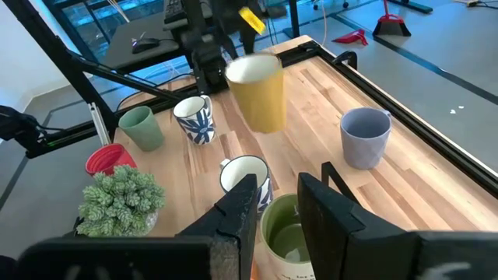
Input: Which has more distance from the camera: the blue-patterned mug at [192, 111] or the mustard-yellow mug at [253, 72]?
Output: The blue-patterned mug.
